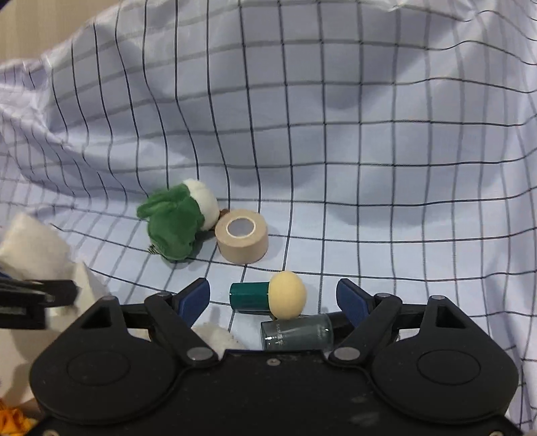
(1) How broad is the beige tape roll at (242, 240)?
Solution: Around 4.4 centimeters, I'd say.
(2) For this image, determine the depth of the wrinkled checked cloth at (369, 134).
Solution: Depth: 19.3 centimeters.
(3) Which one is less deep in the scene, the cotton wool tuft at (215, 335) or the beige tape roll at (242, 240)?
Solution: Going with the cotton wool tuft.
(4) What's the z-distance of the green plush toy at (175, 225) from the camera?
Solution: Estimated at 18.6 centimeters.
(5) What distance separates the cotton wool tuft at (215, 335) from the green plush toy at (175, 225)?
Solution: Somewhere around 9.1 centimeters.
